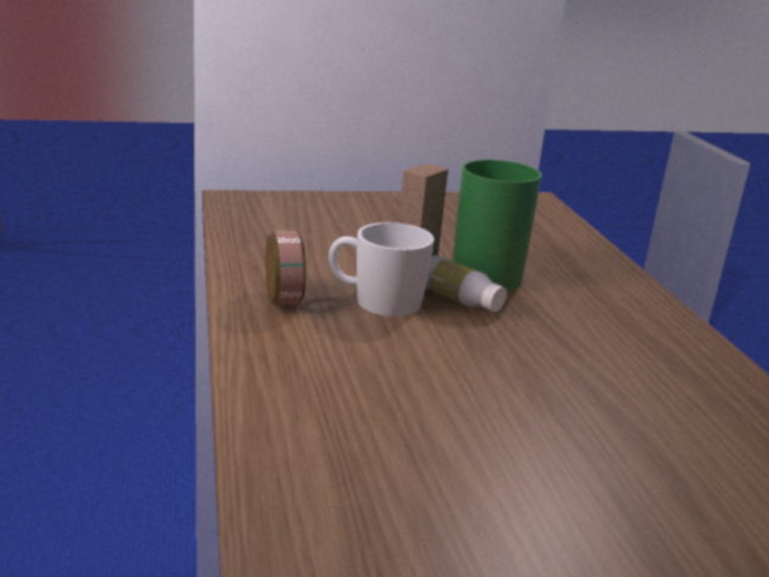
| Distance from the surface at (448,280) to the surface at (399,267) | 8.7 cm |
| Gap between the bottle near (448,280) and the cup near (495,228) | 1.7 cm |
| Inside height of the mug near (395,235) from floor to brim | 7.9 cm |
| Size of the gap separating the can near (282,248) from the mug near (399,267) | 3.7 cm |
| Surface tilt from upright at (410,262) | 2° |
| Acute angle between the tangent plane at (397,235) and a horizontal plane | 89° |
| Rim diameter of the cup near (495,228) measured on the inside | 8.9 cm |
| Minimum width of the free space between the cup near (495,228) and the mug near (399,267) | 6.8 cm |
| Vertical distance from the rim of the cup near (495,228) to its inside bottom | 13.6 cm |
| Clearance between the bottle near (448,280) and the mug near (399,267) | 1.1 cm |
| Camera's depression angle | 24° |
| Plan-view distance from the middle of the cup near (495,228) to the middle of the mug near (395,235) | 15.7 cm |
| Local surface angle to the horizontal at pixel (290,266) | 64° |
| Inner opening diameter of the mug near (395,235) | 8.0 cm |
